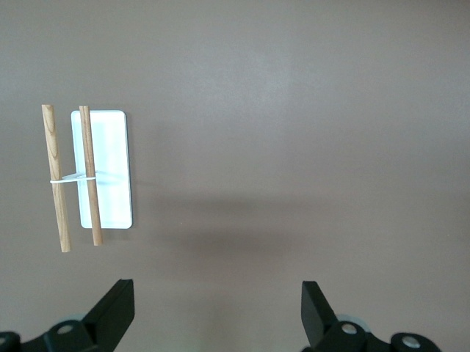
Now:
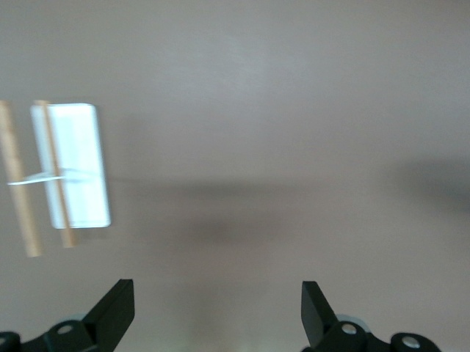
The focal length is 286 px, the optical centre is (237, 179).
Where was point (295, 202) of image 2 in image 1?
[313, 212]
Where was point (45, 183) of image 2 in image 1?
[78, 183]
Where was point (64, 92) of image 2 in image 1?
[99, 99]
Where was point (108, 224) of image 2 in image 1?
[130, 226]
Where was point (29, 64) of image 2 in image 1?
[70, 72]
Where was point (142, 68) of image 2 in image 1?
[173, 79]
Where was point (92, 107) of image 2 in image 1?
[125, 114]
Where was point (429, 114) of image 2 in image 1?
[446, 132]
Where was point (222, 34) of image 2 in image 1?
[249, 50]
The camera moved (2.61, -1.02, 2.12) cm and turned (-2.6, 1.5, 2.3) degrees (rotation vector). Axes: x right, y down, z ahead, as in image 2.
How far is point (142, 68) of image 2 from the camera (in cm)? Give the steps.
Same point in image 1: (173, 79)
Lens distortion: small
With the camera's turn undone = (173, 79) rotated by (2.6, -1.5, -2.3) degrees = (160, 66)
Disparity in x = 160 - 142 = 18 px
Pixels from centre = 160 - 237 = -77 px
Depth = (focal length * move right - pixels from centre * move ahead) / disparity = (286 * 2.61 - (-77) * 2.12) / 18 = (746.46 - (-163.24)) / 18 = 909.7 / 18 = 50.5 cm
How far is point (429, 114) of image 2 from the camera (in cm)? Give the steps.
Same point in image 1: (446, 132)
Lens distortion: small
With the camera's turn undone = (446, 132) rotated by (2.6, -1.5, -2.3) degrees = (434, 111)
Disparity in x = 434 - 429 = 5 px, too small to triangulate
Estimated depth ~ 53.4 cm
